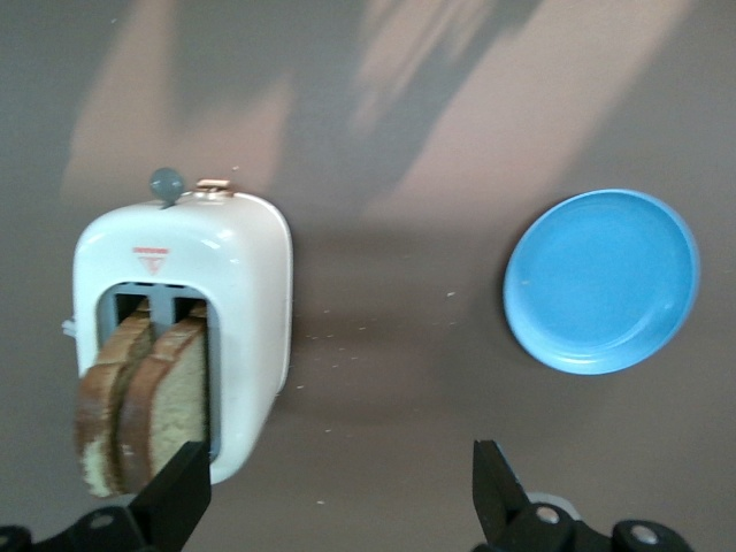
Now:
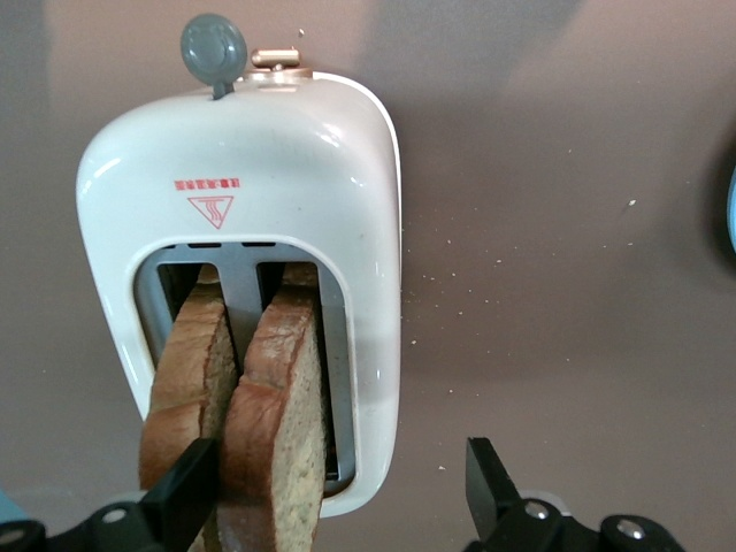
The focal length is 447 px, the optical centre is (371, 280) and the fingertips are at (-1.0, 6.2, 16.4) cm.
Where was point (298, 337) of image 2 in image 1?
[187, 338]
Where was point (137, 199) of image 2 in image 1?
[110, 256]
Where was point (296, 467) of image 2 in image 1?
[174, 417]
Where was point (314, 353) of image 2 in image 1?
[200, 356]
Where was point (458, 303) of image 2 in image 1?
[332, 358]
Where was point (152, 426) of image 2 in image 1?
[89, 372]
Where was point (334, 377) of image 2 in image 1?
[212, 374]
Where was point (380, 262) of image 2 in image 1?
[243, 303]
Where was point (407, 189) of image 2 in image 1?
[298, 273]
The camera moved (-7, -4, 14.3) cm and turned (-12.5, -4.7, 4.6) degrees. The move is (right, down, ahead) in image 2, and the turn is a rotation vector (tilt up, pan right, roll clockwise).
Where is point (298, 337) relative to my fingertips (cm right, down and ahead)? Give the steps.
In image 1: (187, 338)
Lens distortion: small
Without the rotation = (187, 338) rotated by (12.5, 4.7, -4.6) degrees = (231, 252)
Shift in y = 252 - 337 = -85 px
Pixels from centre = 252 - 280 = -28 px
Depth = (focal length * move down - pixels from centre * move ahead) / shift = (447 * (-4) - (-28) * 14.3) / (-85) = (-1788 - (-400.4)) / (-85) = -1387.6 / (-85) = 16.3 cm
Right of the camera = (x - centre x) * depth / focal length = (298 - 371) * 16.3 / 447 = -2.7 cm
Down from the camera = (y - centre y) * depth / focal length = (337 - 280) * 16.3 / 447 = 2.1 cm
From the fingertips = (right, down, depth) - fingertips = (-2.7, 2.1, 16.3) - (-1.0, 6.2, 16.4) = (-1.7, -4.1, -0.1) cm
Would the fingertips close on that exact spot? no
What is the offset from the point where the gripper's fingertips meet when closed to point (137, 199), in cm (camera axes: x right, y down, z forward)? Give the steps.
In image 1: (110, 256)
Lens distortion: small, but the parallax is too slight for a reliable depth
Estimated depth ~ 16.4 cm
Right of the camera = (x - centre x) * depth / focal length = (137 - 371) * 16.4 / 447 = -8.6 cm
Down from the camera = (y - centre y) * depth / focal length = (199 - 280) * 16.4 / 447 = -3.0 cm
From the fingertips = (right, down, depth) - fingertips = (-8.6, -3.0, 16.4) - (-1.0, 6.2, 16.4) = (-7.6, -9.2, 0.0) cm
Would the fingertips close on that exact spot? no
